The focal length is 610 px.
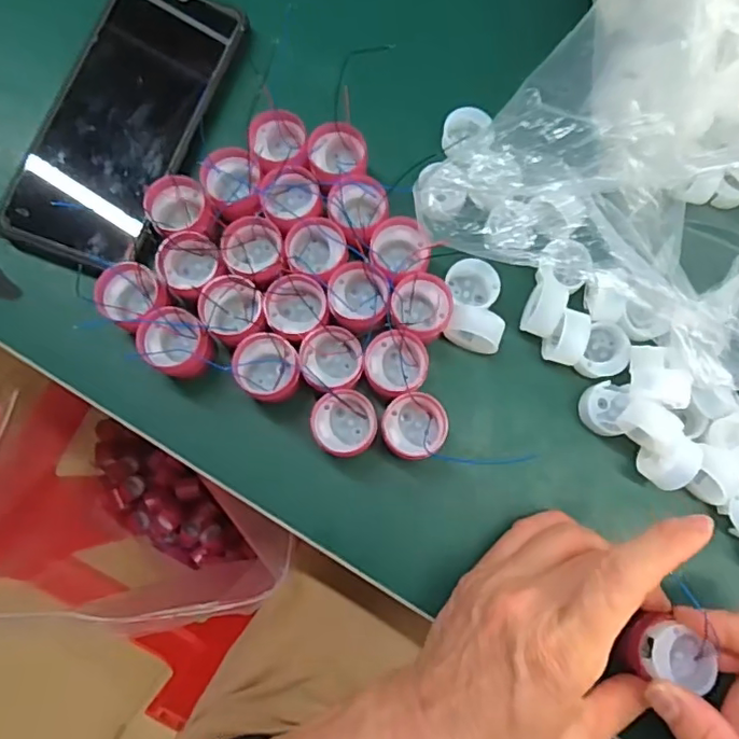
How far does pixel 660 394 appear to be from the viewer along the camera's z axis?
0.27 meters

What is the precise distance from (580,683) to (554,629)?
2.0 centimetres

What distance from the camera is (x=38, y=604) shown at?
570 millimetres

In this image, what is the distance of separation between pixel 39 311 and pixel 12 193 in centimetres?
6.5

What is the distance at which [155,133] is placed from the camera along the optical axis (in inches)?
12.98

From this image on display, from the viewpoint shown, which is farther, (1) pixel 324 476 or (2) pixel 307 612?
(2) pixel 307 612

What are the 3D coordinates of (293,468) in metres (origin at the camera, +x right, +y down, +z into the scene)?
(-0.037, 0.049, 0.302)

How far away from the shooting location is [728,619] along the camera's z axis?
235 millimetres

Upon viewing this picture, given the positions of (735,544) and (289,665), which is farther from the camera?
(289,665)

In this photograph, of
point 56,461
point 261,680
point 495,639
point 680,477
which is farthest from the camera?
point 56,461

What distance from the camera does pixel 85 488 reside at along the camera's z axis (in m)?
0.79

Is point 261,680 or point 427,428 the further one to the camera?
point 261,680

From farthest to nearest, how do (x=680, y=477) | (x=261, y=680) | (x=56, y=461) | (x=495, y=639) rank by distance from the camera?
1. (x=56, y=461)
2. (x=261, y=680)
3. (x=680, y=477)
4. (x=495, y=639)

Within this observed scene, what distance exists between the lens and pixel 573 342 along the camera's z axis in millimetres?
288

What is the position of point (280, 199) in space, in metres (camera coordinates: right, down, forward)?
(-0.045, -0.086, 0.308)

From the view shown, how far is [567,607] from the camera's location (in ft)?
0.73

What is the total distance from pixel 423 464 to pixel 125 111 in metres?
0.24

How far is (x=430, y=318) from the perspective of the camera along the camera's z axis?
0.30 metres

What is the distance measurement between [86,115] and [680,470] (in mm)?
350

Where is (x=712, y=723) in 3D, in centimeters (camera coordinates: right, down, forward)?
(12.8, 13.2, 22.4)

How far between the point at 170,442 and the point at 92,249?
0.10 m

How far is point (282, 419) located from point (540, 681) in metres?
0.16

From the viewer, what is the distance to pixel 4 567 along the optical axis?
0.56 meters
